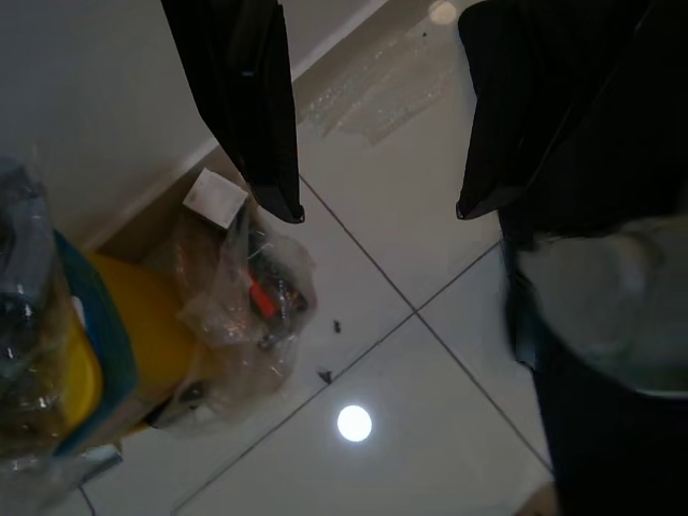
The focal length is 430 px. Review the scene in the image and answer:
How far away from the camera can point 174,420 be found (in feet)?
1.645

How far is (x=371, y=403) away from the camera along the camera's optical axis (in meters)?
0.576

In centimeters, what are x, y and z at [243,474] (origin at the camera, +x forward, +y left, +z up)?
(57.1, 13.6, -28.1)

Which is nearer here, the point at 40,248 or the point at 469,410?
the point at 40,248

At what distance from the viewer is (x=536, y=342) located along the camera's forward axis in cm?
53.6

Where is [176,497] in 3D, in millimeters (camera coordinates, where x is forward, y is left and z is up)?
(576, 229, -315)

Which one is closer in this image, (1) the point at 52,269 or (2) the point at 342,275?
(1) the point at 52,269

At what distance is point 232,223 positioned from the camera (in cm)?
56.2

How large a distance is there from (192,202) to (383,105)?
11.77 inches

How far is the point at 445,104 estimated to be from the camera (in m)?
0.604

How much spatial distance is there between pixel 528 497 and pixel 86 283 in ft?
1.791

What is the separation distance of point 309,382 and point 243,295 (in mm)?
152

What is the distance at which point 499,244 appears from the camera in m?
0.575

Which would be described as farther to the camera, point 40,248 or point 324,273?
point 324,273

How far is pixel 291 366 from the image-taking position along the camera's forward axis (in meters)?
0.582

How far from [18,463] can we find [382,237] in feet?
1.497

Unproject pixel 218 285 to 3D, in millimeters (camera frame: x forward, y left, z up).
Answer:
(505, 149, -24)

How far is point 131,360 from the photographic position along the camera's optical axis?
0.357 metres

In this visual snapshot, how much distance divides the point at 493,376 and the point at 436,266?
0.163m

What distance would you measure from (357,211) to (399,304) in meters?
0.145

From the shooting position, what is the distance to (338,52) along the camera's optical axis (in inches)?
22.53
